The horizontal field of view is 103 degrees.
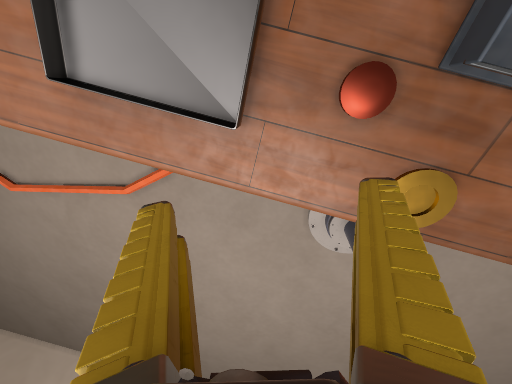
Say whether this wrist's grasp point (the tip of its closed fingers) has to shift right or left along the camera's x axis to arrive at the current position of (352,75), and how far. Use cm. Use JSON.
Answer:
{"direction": "right", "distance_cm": 12.4}

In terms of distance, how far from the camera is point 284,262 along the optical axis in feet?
5.12

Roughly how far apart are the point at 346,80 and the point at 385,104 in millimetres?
64

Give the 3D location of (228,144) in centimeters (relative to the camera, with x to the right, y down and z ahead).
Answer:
(-4.7, -8.2, 35.4)

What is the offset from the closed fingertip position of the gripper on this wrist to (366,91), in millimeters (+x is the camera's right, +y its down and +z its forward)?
(143, -153, 132)

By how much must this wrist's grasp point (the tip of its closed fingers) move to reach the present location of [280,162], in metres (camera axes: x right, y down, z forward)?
(0.036, -0.068, 0.210)

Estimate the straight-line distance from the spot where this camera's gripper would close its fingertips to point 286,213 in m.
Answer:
1.25

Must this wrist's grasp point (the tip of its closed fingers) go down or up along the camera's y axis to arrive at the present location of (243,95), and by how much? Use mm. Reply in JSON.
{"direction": "up", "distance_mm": 154}

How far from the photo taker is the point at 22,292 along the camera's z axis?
7.281 ft

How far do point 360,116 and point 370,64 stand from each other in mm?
64

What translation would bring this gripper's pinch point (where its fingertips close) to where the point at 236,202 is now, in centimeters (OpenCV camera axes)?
(-13.8, 5.4, 124.3)

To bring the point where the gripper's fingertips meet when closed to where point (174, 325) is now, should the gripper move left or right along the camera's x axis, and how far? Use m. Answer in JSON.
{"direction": "left", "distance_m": 0.034}

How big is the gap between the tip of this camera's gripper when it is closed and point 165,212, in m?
0.07

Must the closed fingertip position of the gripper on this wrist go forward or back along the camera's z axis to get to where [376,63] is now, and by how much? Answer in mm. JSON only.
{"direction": "forward", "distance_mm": 122}

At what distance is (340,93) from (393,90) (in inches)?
2.67

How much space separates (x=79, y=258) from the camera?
1.85 m

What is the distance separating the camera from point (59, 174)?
4.855 ft

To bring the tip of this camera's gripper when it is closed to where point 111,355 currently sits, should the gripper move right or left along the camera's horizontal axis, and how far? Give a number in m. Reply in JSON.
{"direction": "left", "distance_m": 0.046}

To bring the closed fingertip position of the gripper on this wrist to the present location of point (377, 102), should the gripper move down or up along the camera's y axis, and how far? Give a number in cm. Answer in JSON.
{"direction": "up", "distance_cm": 14.0}

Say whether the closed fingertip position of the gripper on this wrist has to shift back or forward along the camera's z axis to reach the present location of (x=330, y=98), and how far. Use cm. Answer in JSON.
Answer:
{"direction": "forward", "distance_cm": 15.8}
